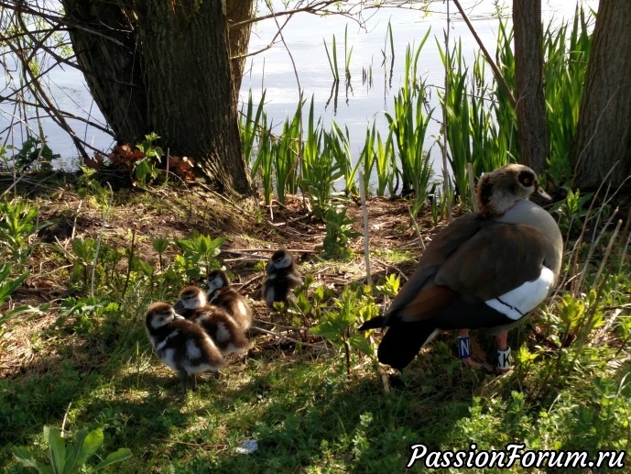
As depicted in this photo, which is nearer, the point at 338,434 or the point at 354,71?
the point at 338,434

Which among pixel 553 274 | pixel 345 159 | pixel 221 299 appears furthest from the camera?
pixel 345 159

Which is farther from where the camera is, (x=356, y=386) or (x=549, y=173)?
(x=549, y=173)

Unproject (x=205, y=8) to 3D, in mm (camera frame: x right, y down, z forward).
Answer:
(-878, -1823, 6348)

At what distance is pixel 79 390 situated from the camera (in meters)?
4.11

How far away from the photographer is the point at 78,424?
3839mm

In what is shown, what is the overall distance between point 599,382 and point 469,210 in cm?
326

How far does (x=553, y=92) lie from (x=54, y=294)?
4.30 metres

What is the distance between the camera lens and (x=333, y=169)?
6582 millimetres

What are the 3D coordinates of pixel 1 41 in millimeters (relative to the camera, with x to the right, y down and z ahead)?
(-2548, -1582, 6443)

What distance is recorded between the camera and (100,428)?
3317mm

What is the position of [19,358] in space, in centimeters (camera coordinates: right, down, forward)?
(-167, 69, 447)

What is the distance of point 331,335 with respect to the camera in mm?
3982

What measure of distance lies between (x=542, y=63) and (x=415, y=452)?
3.88 meters

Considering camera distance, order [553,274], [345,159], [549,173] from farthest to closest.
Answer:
[345,159], [549,173], [553,274]

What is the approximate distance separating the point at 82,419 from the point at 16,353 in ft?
2.79

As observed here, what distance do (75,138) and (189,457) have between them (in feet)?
12.5

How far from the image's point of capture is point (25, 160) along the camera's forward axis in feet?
21.8

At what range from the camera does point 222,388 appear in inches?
167

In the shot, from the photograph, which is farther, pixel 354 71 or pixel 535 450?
pixel 354 71

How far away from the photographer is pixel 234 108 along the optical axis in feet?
22.2

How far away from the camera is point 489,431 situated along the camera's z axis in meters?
3.46

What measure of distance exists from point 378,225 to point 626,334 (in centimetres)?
326
